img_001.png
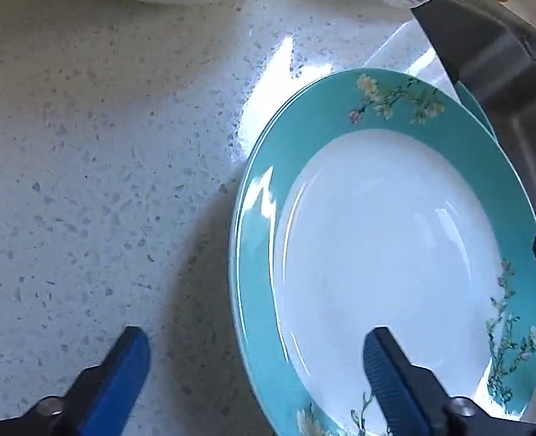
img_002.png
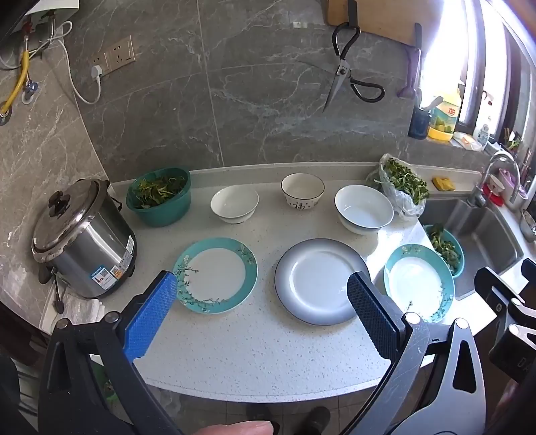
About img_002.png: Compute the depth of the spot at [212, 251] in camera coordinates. 0.448 m
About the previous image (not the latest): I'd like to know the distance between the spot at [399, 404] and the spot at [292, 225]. 0.078 m
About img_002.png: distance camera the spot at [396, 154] 0.544 m
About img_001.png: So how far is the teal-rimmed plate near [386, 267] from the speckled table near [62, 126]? 0.146 m
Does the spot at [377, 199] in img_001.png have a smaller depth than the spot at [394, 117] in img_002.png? Yes
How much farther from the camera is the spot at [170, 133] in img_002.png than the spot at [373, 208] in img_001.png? 0.351 m
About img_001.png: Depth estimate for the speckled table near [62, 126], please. 0.122 m
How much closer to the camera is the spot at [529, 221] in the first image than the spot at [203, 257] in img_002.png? 0.266 m
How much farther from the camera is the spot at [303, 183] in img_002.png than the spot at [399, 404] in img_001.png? 0.471 m
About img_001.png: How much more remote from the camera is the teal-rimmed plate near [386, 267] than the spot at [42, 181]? 0.037 m
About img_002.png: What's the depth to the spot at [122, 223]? 0.397 m
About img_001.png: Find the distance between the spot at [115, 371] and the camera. 0.077 m
